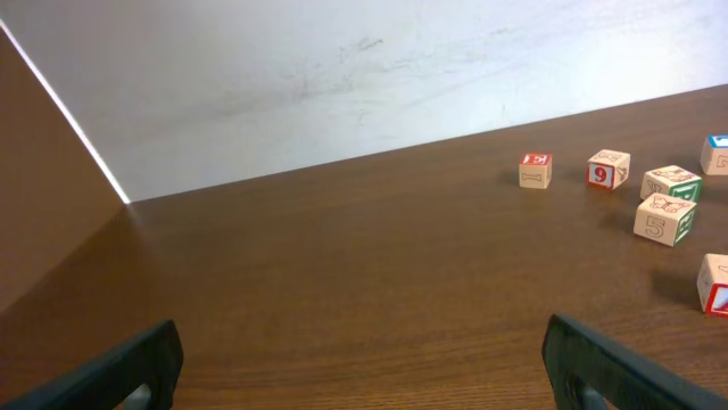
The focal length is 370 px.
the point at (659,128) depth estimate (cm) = 47
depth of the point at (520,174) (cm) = 43
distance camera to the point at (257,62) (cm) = 56
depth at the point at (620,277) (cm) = 29
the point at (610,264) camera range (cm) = 31
